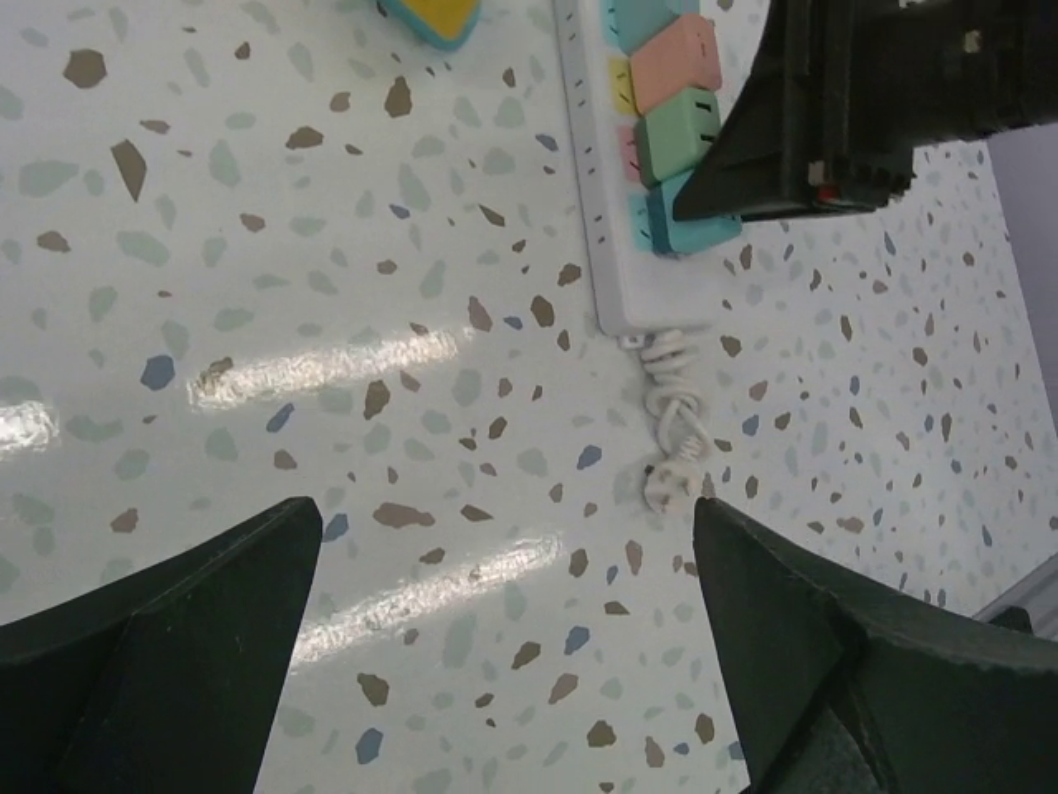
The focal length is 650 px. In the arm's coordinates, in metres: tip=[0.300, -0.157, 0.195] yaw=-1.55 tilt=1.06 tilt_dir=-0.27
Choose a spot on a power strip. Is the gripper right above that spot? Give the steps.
Power strip: at (648, 293)
Spot straight below the gripper: (345, 504)
Offset right in the picture ≈ 0.163 m
Offset up in the picture ≈ 0.121 m
Picture right, in the arm's axes = (cos(yaw), sin(yaw)) = (cos(-1.55), sin(-1.55)) = (0.021, -1.000)
Picture up, in the arm's axes = (-sin(yaw), cos(yaw)) = (1.000, 0.021)
Move = offset right × picture right + offset up × picture up = 0.163 × (0.021, -1.000) + 0.121 × (1.000, 0.021) = (0.124, -0.160) m
Target = tip + move = (0.300, -0.157) + (0.124, -0.160) = (0.424, -0.317) m
Distance to move = √(0.124² + (-0.160)²) = 0.202 m
Lined up (within 0.02 m)? 0.202 ≥ 0.02, so no
